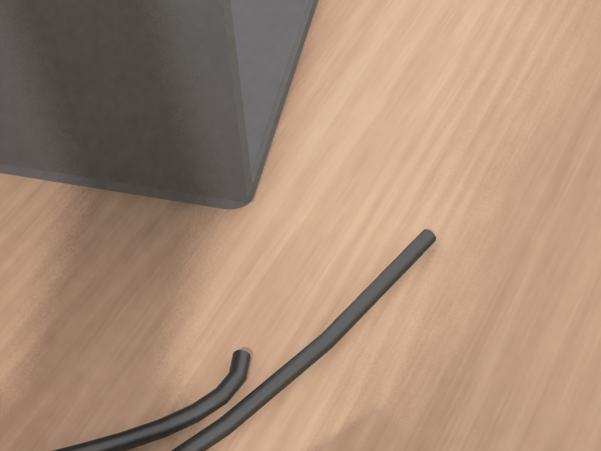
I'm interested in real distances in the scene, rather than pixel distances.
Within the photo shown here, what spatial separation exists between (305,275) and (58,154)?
4.18 inches

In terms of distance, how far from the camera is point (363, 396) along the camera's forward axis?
1.528ft

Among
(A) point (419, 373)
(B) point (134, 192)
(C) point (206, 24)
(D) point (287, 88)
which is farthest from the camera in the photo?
(D) point (287, 88)

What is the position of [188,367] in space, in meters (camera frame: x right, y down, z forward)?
(-0.040, 0.050, 0.473)

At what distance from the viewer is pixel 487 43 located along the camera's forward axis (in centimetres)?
60.4

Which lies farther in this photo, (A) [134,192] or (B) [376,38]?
(B) [376,38]

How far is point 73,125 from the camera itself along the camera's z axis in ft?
1.627

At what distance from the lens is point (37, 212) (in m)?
0.525

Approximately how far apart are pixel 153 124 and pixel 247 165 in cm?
4.1

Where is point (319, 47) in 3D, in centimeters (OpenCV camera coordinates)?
(0.9, -7.9, 59.9)

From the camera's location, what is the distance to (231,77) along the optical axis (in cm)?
44.9

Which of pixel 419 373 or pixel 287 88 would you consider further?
pixel 287 88

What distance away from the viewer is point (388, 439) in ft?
1.488

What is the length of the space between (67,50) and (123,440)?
0.132m

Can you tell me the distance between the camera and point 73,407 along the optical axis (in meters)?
0.460

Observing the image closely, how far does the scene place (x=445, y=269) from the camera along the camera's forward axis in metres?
0.508

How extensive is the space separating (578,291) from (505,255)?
0.031m

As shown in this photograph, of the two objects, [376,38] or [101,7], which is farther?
[376,38]

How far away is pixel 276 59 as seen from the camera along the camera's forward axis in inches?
22.61

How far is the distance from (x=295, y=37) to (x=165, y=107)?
0.128m

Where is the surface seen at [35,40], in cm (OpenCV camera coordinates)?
(-8.9, -6.2, 45.3)

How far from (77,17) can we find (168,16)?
0.032 metres

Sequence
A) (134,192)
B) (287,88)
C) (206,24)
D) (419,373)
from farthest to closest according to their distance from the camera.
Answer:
(287,88) > (134,192) > (419,373) > (206,24)
